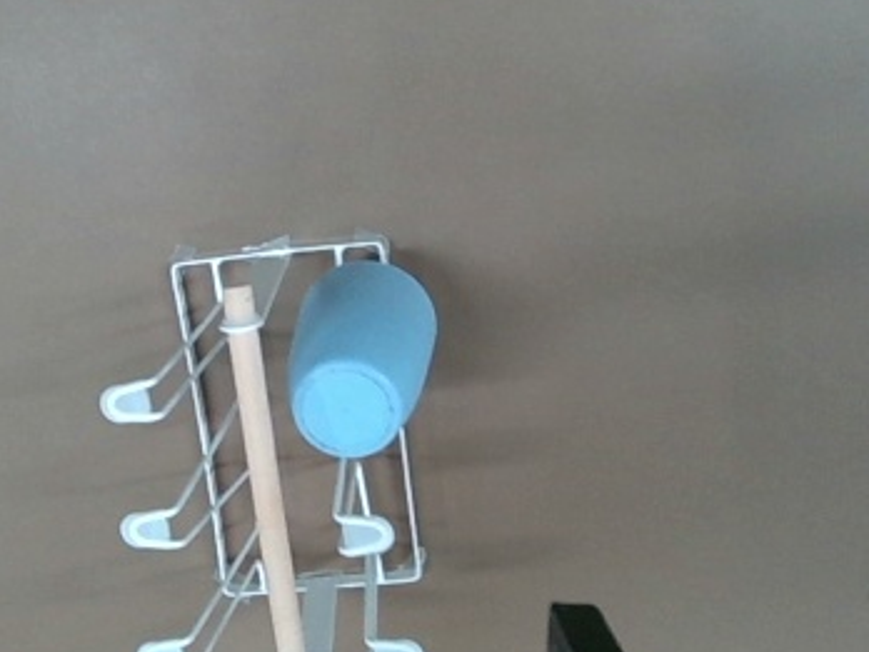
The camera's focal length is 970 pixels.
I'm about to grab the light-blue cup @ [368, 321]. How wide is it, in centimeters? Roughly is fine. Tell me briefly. The real-world width of the light-blue cup @ [368, 321] is close to 7 centimeters.
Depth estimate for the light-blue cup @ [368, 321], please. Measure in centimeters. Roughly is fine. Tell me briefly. The light-blue cup @ [368, 321] has a depth from the camera of 48 centimeters.
